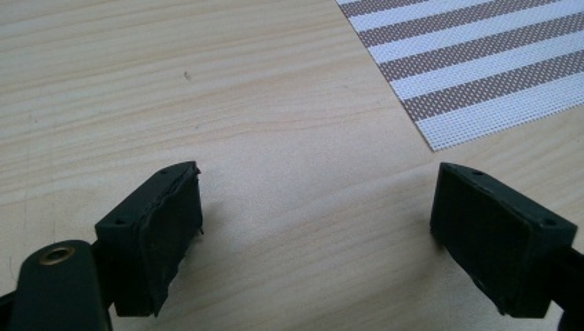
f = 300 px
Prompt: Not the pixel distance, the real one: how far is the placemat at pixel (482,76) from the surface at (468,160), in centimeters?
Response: 4.7 centimeters

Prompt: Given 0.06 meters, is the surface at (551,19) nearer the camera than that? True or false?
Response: False

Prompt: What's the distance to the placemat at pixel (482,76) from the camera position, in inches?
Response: 5.2 inches

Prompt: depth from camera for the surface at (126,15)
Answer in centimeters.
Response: 15.1 centimeters

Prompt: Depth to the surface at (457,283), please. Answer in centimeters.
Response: 9.3 centimeters

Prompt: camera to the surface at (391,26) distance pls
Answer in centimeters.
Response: 14.8 centimeters

